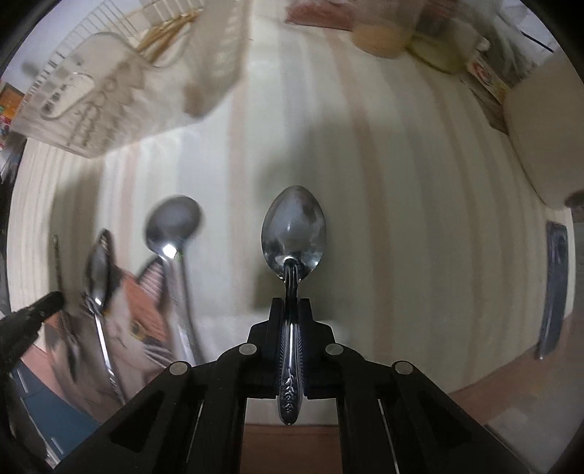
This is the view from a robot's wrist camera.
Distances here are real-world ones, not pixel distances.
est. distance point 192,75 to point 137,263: 16 centimeters
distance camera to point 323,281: 13 centimeters
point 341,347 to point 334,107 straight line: 15 centimeters
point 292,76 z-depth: 14 centimeters
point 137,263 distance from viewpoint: 14 centimeters
